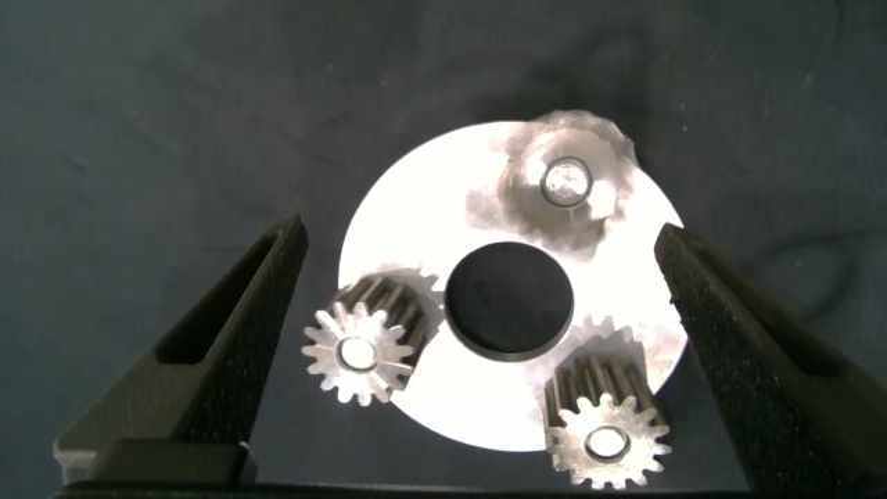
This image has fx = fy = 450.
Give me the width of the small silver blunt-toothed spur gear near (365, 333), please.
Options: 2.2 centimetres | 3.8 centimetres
3.8 centimetres
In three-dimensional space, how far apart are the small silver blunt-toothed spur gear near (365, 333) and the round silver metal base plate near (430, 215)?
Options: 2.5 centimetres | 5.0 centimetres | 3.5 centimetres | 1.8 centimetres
5.0 centimetres
